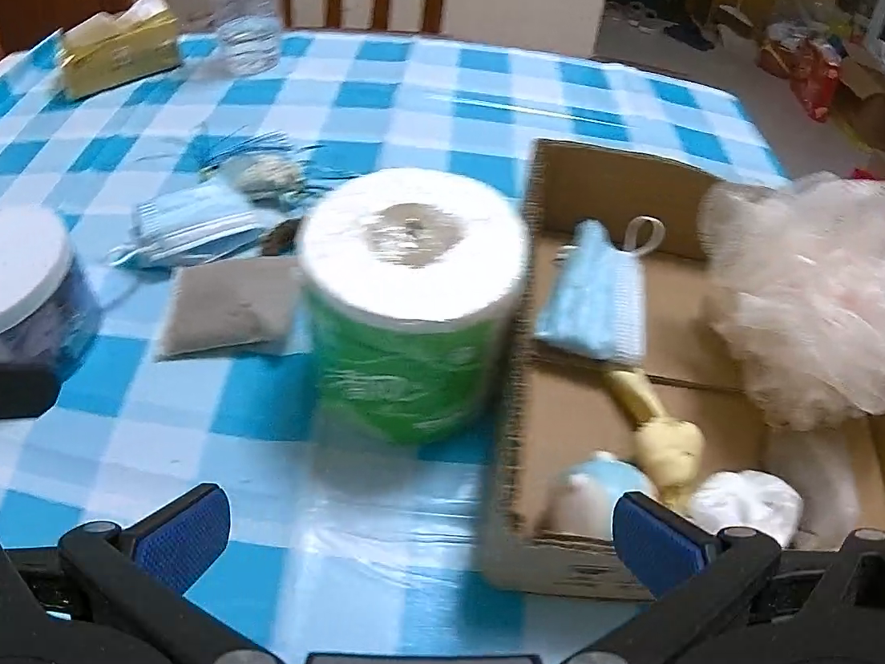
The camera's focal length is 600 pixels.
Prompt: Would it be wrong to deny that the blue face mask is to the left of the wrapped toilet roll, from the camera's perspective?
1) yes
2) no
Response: 2)

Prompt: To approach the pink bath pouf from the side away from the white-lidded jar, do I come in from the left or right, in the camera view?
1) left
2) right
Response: 2)

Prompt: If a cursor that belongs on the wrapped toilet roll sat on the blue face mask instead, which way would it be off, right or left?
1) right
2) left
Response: 1)

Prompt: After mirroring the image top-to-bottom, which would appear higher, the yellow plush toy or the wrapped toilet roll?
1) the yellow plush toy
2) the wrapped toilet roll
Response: 1)

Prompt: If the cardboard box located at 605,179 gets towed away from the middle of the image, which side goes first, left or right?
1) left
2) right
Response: 2)

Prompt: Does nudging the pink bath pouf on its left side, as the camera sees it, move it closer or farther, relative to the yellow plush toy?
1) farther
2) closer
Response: 1)

